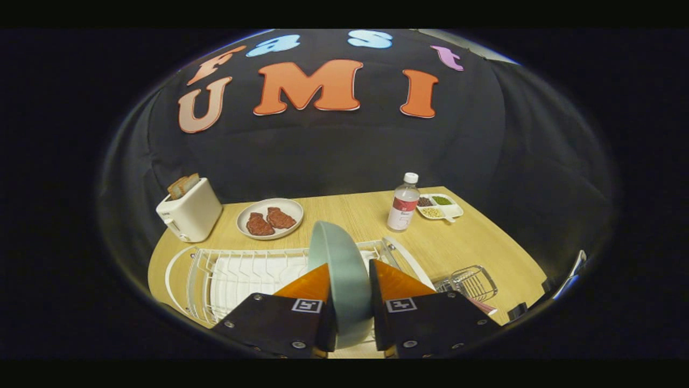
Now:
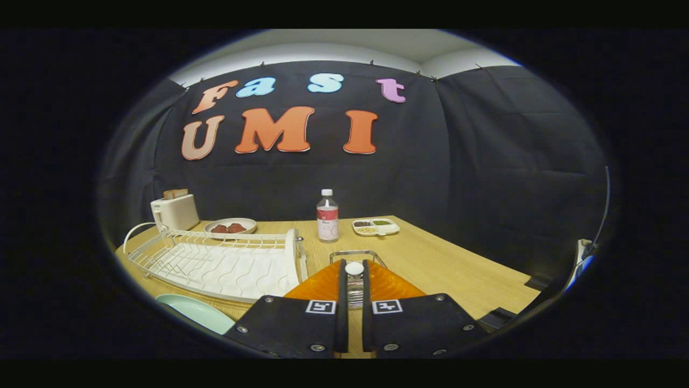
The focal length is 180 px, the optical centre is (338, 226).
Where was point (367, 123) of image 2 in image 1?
[427, 86]
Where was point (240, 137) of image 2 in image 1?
[260, 97]
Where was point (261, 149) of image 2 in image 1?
[292, 108]
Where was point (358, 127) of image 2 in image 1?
[417, 88]
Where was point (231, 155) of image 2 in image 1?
[248, 119]
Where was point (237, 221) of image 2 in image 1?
[272, 203]
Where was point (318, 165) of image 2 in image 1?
[370, 126]
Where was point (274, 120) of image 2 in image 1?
[308, 75]
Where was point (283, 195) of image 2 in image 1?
[328, 162]
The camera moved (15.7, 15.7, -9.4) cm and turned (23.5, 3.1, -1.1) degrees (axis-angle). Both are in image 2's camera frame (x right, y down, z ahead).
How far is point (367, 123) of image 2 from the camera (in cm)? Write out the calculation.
In image 1: (427, 86)
Lens distortion: too large to triangulate
Depth by eye ≈ 66.3 cm
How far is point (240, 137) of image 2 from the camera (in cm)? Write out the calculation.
In image 1: (260, 97)
Lens distortion: too large to triangulate
Depth by eye ≈ 61.9 cm
